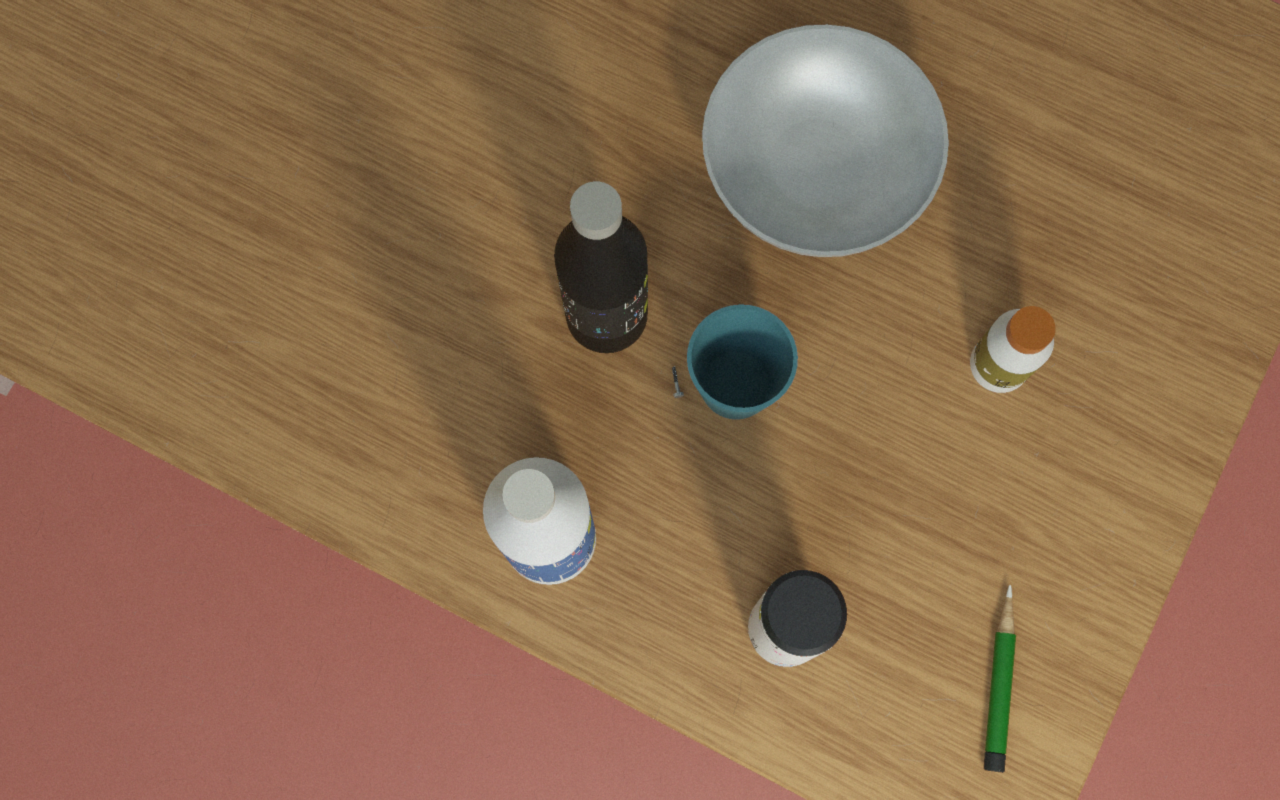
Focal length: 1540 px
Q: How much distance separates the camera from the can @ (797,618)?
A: Its depth is about 94.2 cm.
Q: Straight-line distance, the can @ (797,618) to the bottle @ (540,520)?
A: 17.1 cm
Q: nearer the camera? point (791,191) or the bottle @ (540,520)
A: The bottle @ (540,520) is nearer the lens.
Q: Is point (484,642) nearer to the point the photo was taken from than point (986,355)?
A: no
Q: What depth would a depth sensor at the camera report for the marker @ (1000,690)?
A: 104.9 cm.
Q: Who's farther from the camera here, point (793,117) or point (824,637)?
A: Point (793,117), by depth.
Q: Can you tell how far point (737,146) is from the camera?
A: Close to 113.6 cm.
